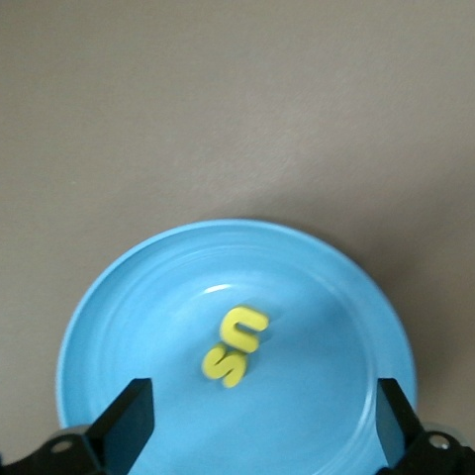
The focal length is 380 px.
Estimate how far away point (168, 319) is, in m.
0.223
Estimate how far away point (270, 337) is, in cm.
22.3
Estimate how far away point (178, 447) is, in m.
0.230
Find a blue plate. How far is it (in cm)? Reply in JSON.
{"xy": [299, 415], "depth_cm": 22.7}
